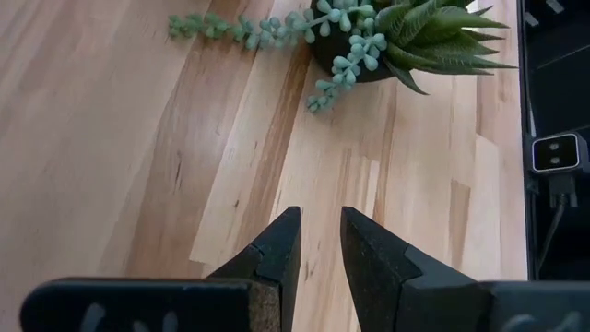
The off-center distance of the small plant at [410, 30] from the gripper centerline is 0.06 m right.
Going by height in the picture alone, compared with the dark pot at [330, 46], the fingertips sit lower.
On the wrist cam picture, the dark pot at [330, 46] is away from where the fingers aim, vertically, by 0.07 m up.
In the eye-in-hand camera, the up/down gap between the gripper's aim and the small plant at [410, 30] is 0.07 m up.
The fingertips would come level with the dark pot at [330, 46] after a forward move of 0.14 m.
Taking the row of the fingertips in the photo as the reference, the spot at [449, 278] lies below it.
